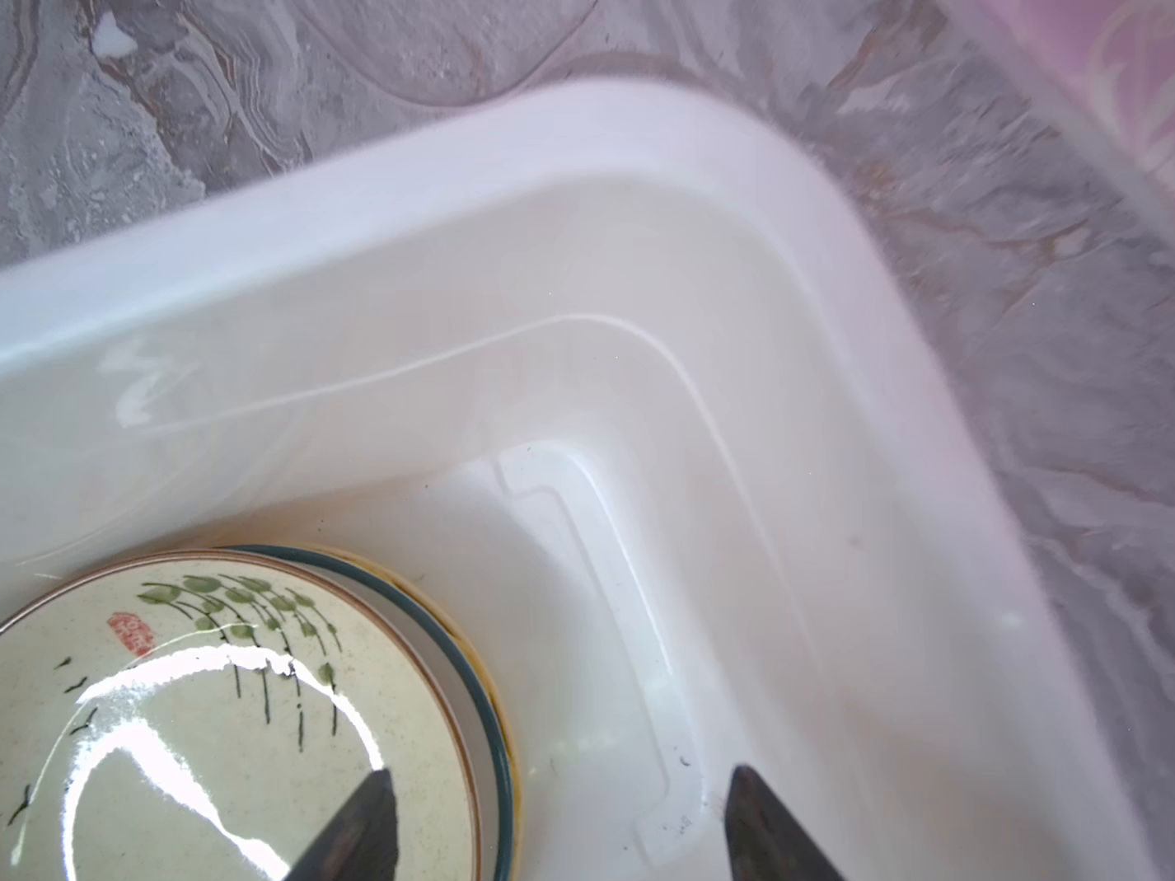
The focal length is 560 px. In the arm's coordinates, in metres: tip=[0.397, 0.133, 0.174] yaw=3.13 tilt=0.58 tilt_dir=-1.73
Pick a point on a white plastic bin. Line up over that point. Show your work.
White plastic bin: pixel (430, 306)
Spot straight below the gripper: (523, 646)
Gap right in the image: about -0.024 m
Gap up in the image: about 0.082 m
Image right, in the arm's axes = (cos(yaw), sin(yaw)) = (cos(3.13), sin(3.13)) = (-1.000, 0.012)
Image up, in the arm's axes = (-sin(yaw), cos(yaw)) = (-0.012, -1.000)
Move = gap right * image right + gap up * image up = -0.024 * (-1.000, 0.012) + 0.082 * (-0.012, -1.000) = (0.023, -0.082) m
Goal = tip + move = (0.397, 0.133) + (0.023, -0.082) = (0.420, 0.051) m
Distance to move = sqrt(0.023^2 + (-0.082)^2) = 0.085 m
Lined up before the move (within 0.02 m)? 0.085 >= 0.02, so no
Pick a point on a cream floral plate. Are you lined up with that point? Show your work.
Cream floral plate: pixel (122, 770)
Spot straight below the gripper: (523, 646)
Gap right in the image: about -0.137 m
Gap up in the image: about -0.030 m
Image right, in the arm's axes = (cos(yaw), sin(yaw)) = (cos(3.13), sin(3.13)) = (-1.000, 0.012)
Image up, in the arm's axes = (-sin(yaw), cos(yaw)) = (-0.012, -1.000)
Move = gap right * image right + gap up * image up = -0.137 * (-1.000, 0.012) + (-0.030) * (-0.012, -1.000) = (0.137, 0.028) m
Goal = tip + move = (0.397, 0.133) + (0.137, 0.028) = (0.534, 0.161) m
Distance to move = sqrt(0.137^2 + 0.028^2) = 0.140 m
Lined up (within 0.02 m)? 0.140 >= 0.02, so no
